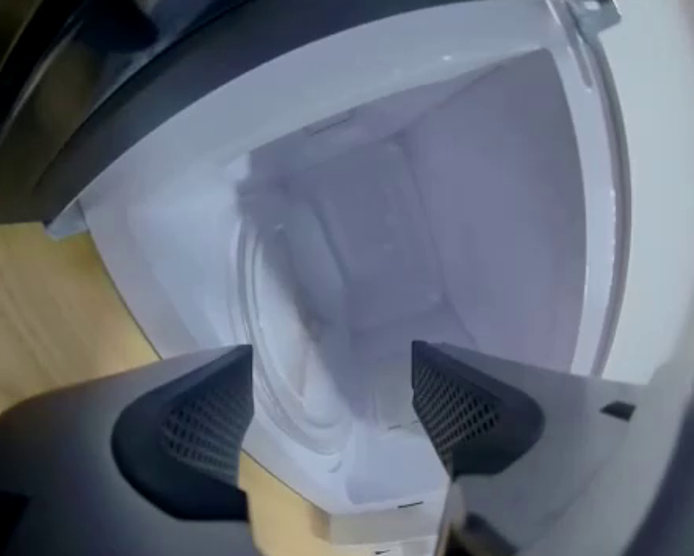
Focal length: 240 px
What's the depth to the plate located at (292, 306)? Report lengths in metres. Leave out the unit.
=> 0.232
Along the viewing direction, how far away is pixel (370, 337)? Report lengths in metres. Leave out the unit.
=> 0.373
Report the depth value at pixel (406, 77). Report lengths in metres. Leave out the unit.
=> 0.059
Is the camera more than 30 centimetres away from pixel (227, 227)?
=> No.
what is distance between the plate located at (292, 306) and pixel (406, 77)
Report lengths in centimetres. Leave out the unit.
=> 21.0
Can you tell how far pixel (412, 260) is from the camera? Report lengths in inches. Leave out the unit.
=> 14.2
